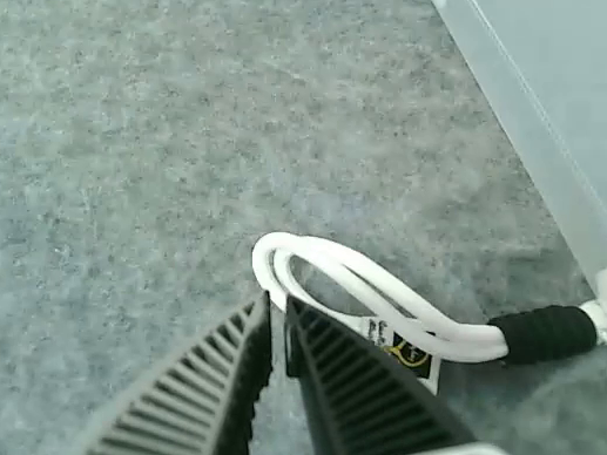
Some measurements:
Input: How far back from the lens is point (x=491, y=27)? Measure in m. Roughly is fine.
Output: The camera is 0.25 m from point (x=491, y=27).
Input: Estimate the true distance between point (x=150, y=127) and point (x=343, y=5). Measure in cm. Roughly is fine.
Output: Just about 12 cm.
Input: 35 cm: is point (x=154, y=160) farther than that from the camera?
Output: no
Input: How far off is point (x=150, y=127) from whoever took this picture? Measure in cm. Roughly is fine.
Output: 26 cm.
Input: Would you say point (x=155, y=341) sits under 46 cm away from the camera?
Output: yes
